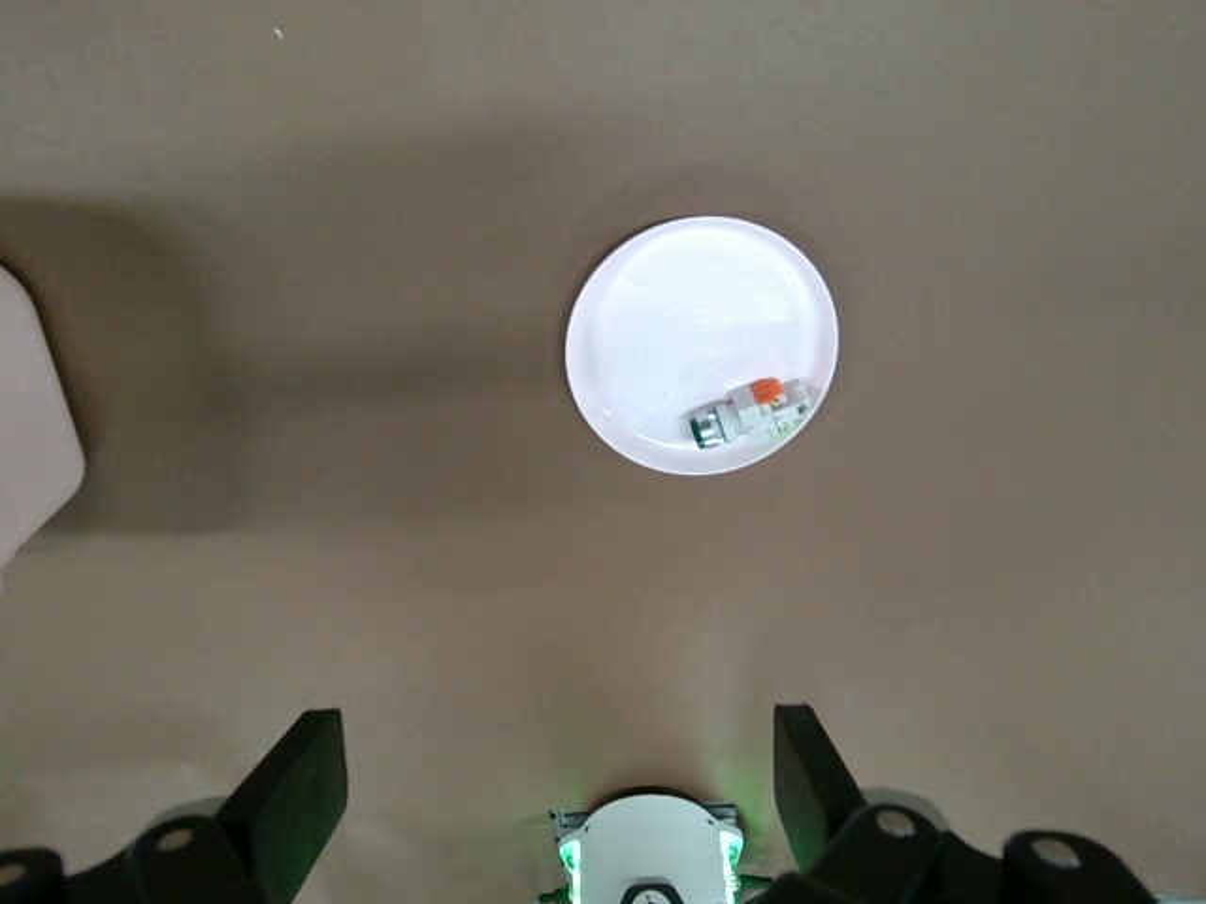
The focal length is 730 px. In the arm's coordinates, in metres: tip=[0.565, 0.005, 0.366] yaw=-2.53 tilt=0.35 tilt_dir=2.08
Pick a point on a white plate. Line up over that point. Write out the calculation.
White plate: pixel (705, 306)
Where the gripper would land: (603, 300)
Gap right in the picture ~ 0.069 m
Gap up in the picture ~ -0.004 m
Picture right, in the arm's axes = (cos(yaw), sin(yaw)) = (cos(-2.53), sin(-2.53)) = (-0.819, -0.574)
Picture up, in the arm's axes = (-sin(yaw), cos(yaw)) = (0.574, -0.819)
Move = gap right * picture right + gap up * picture up = 0.069 * (-0.819, -0.574) + (-0.004) * (0.574, -0.819) = (-0.059, -0.036) m
Goal = tip + move = (0.565, 0.005) + (-0.059, -0.036) = (0.506, -0.031) m
Length of the move = sqrt((-0.059)**2 + (-0.036)**2) = 0.069 m
Lined up before the move (within 0.02 m)? 0.069 >= 0.02, so no
